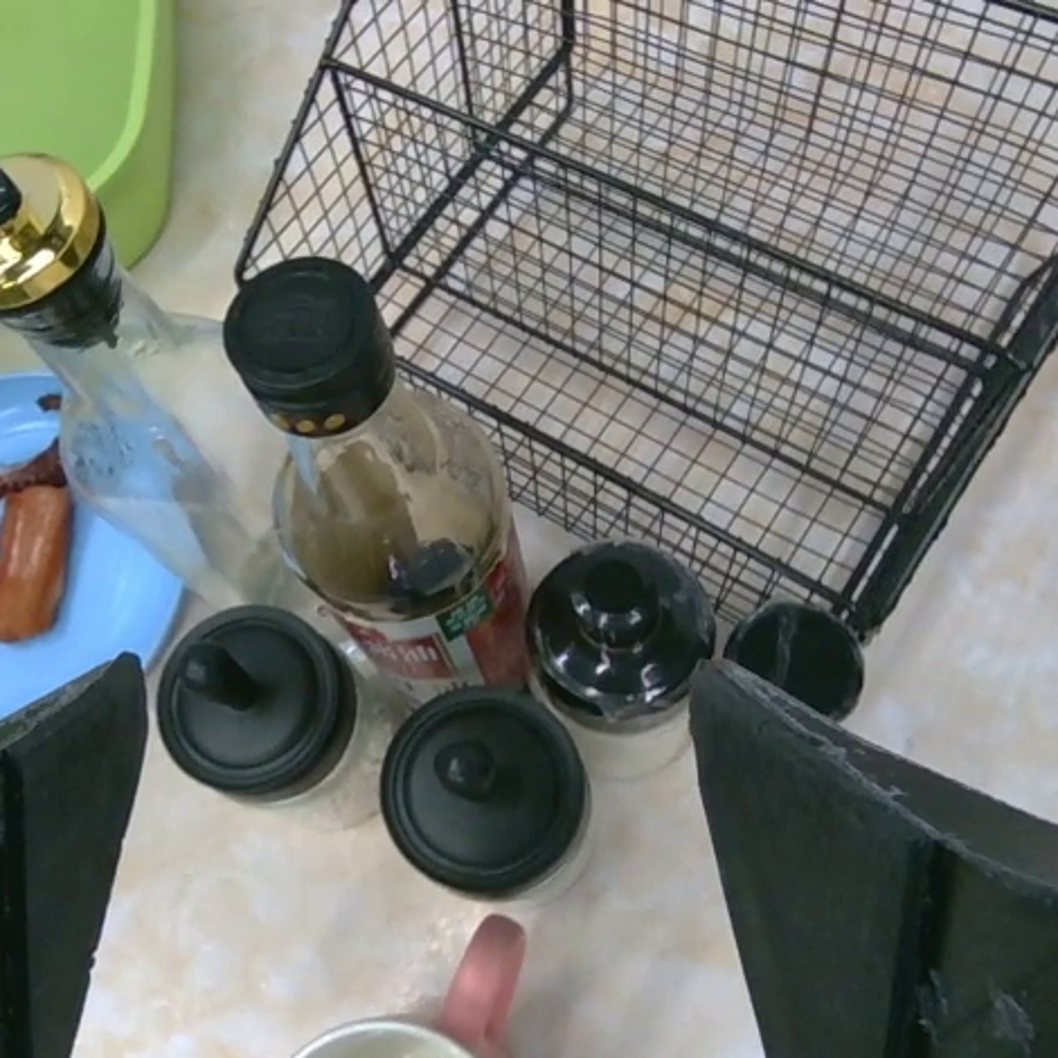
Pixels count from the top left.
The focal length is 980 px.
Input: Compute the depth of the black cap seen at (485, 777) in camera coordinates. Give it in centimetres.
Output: I'd say 25.8 centimetres.
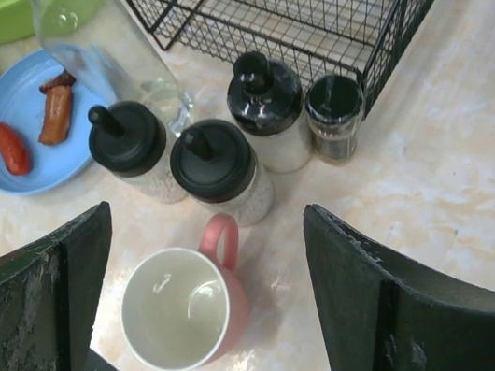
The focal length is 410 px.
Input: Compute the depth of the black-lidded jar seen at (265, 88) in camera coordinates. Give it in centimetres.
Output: I'd say 29.3 centimetres.
